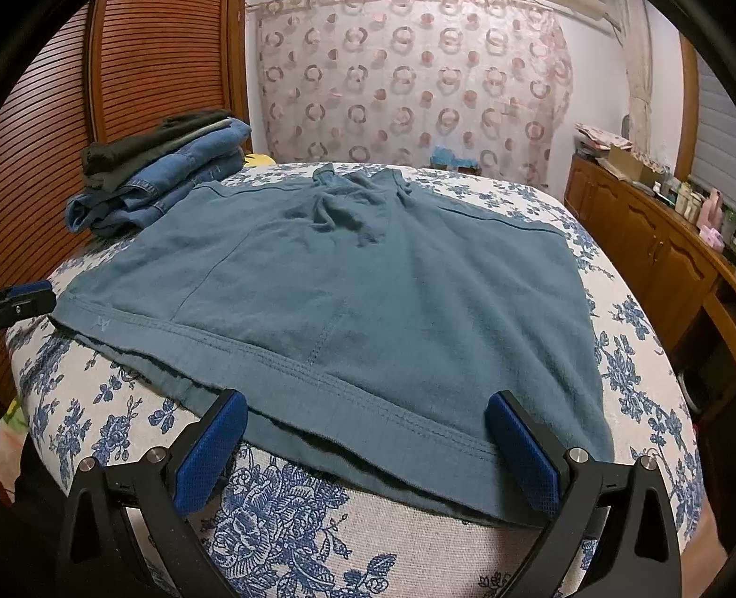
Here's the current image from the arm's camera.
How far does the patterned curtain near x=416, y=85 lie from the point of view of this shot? 159.8 centimeters
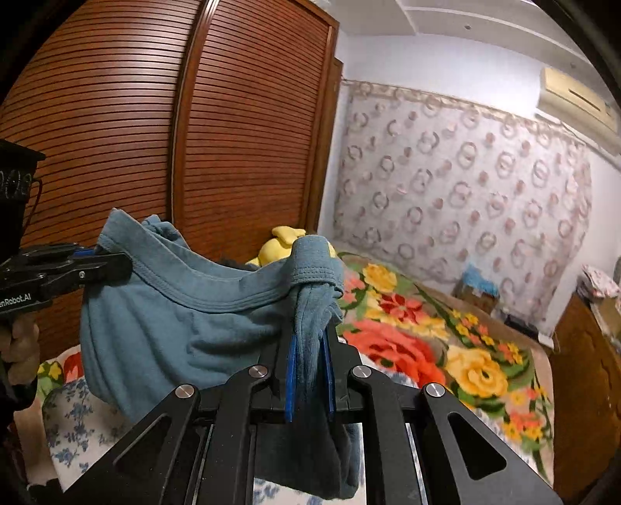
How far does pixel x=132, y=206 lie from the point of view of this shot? 56.8 centimeters
